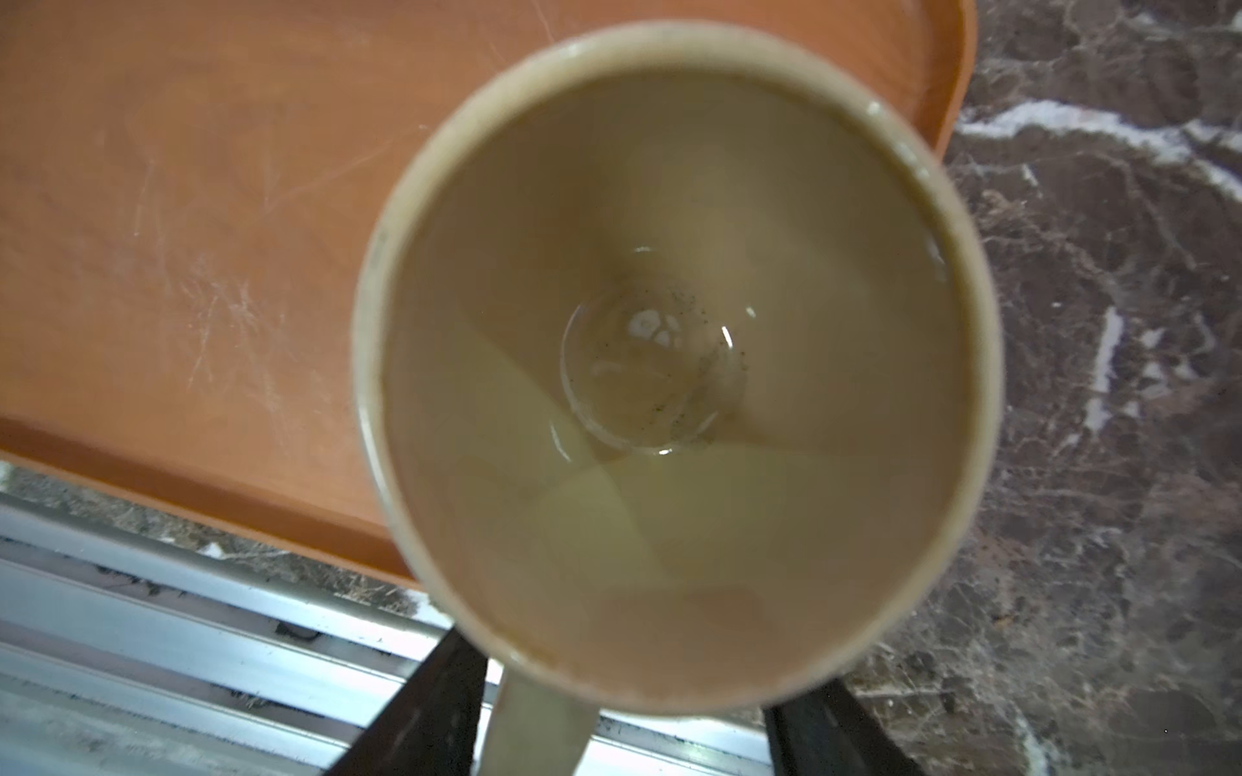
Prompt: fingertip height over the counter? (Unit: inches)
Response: 2.4

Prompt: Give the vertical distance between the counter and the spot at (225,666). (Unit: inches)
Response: 0.0

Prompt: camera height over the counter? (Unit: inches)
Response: 5.8

